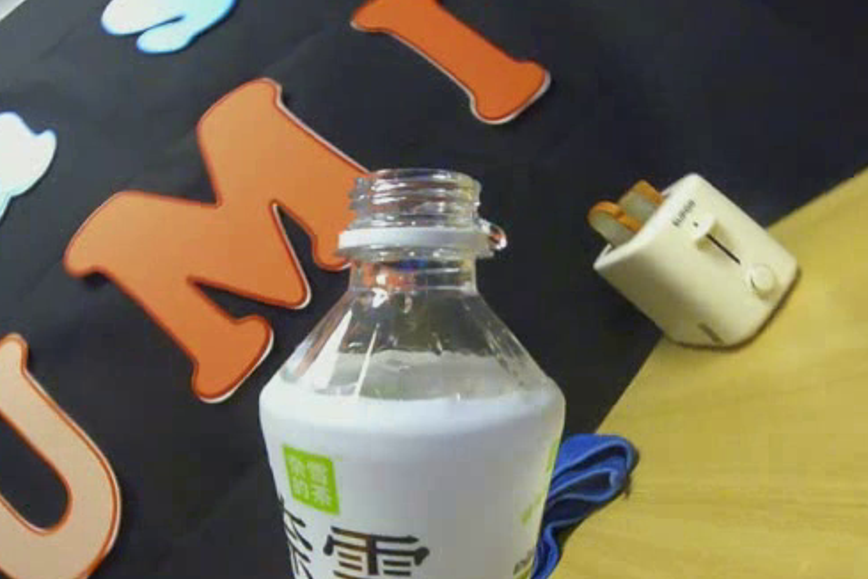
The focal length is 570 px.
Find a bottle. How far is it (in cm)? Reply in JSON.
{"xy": [410, 409], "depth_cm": 8.5}
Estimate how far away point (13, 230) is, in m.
0.478
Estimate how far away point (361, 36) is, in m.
0.533
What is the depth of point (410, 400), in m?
0.086
